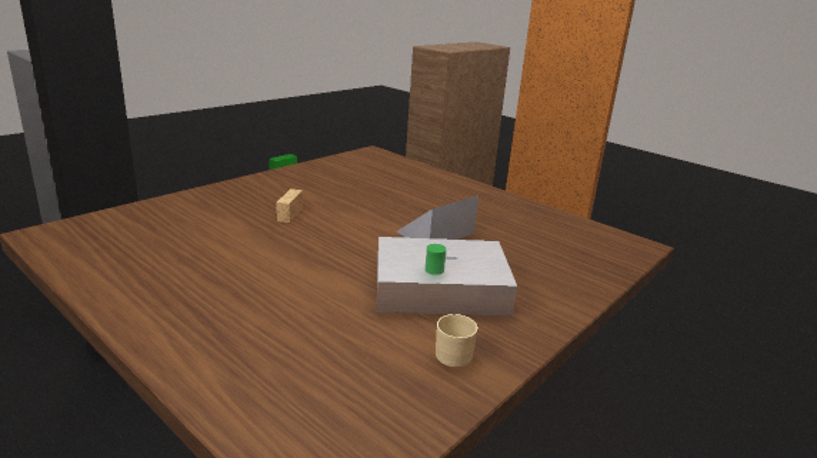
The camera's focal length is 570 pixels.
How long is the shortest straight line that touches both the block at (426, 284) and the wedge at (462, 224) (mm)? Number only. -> 52
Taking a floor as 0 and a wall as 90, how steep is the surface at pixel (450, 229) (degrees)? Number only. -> 90
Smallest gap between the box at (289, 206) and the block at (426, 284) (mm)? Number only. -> 196
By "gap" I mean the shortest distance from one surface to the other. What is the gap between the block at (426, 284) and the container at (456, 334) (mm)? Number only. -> 61
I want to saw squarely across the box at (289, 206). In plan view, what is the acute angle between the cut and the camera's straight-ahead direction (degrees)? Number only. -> 80
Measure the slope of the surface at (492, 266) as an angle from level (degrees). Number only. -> 0
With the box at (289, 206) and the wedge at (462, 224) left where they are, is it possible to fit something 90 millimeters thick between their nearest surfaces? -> Yes
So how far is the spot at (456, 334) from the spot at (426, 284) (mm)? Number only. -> 77
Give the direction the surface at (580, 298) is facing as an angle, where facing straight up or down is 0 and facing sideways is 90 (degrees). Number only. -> 0
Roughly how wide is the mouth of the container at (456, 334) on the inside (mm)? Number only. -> 43
